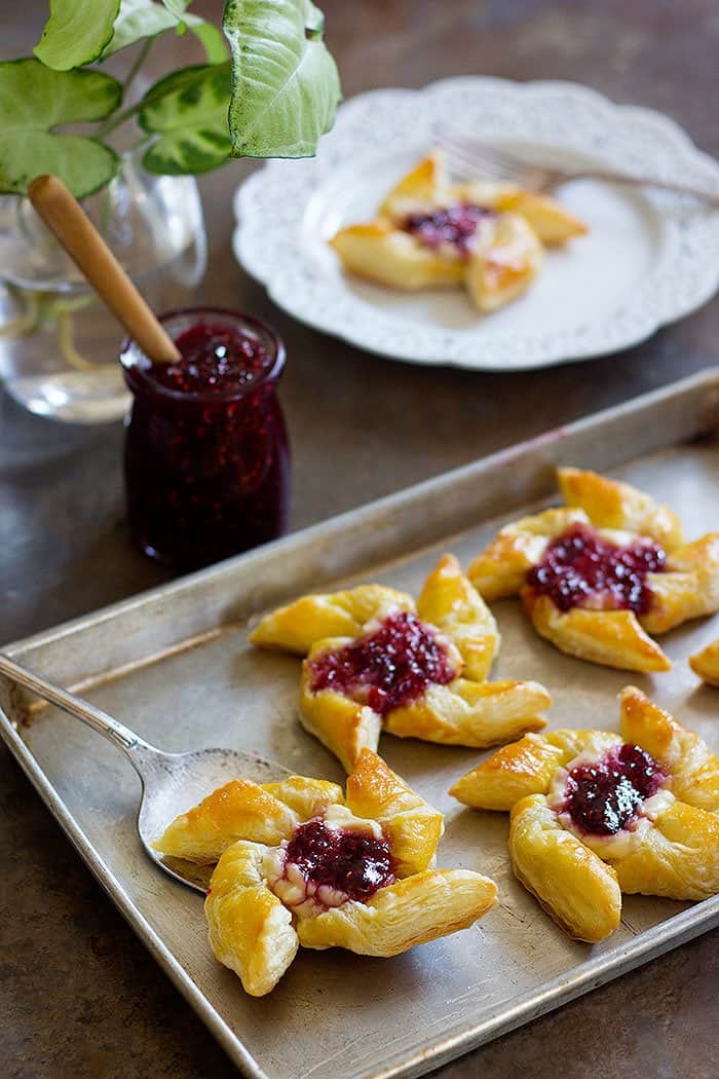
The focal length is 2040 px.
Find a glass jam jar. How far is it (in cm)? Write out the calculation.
Position in the image: (205, 439)
Edges: (197, 566), (215, 307)
Span in pixels = sqrt((215 - 197)^2 + (566 - 307)^2) = 260 px
Actual span: about 9.6 cm
Distance = focal length * actual span / span in pixels = 2040 * 9.6 / 260 = 75.3 cm
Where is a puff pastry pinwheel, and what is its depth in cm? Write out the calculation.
Position in the image: (324, 869)
Edges: (155, 844), (495, 886)
Span in pixels = sqrt((495 - 155)^2 + (886 - 844)^2) = 343 px
Actual span: about 10.7 cm
Distance = focal length * actual span / span in pixels = 2040 * 10.7 / 343 = 63.6 cm
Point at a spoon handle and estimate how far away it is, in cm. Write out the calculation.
Position in the image: (100, 266)
Edges: (35, 178), (168, 362)
Span in pixels = sqrt((168 - 35)^2 + (362 - 178)^2) = 227 px
Actual span: about 7.9 cm
Distance = focal length * actual span / span in pixels = 2040 * 7.9 / 227 = 71.0 cm
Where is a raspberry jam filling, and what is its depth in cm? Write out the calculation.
Position in the image: (386, 665)
Edges: (310, 682), (447, 649)
Span in pixels = sqrt((447 - 310)^2 + (682 - 649)^2) = 141 px
Actual span: about 4.9 cm
Distance = focal length * actual span / span in pixels = 2040 * 4.9 / 141 = 70.9 cm
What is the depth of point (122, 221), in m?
0.803
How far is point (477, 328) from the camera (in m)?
0.882
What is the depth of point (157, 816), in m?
0.670
